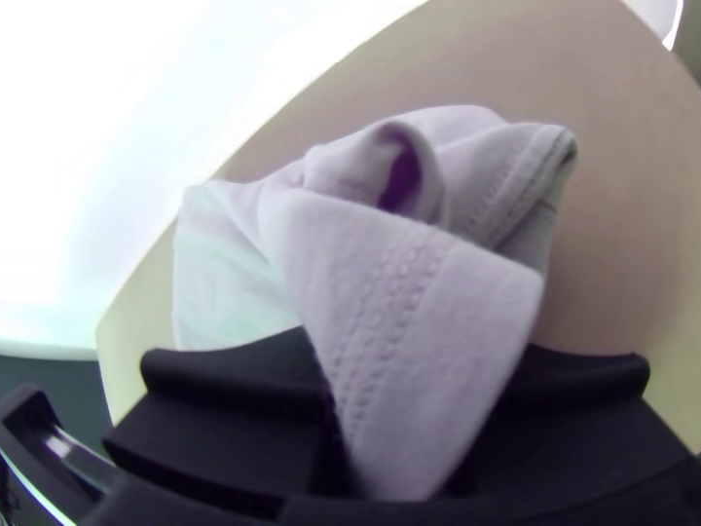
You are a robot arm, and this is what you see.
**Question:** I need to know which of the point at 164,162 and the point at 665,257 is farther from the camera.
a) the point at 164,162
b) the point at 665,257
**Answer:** a)

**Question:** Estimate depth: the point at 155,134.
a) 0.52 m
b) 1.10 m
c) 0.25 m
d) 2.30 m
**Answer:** c)

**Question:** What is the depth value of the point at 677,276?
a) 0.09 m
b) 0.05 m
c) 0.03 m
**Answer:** a)

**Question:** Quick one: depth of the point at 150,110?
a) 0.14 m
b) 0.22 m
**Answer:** b)

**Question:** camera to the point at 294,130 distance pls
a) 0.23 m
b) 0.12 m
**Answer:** a)

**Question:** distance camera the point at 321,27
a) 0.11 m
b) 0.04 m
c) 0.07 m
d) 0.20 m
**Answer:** d)

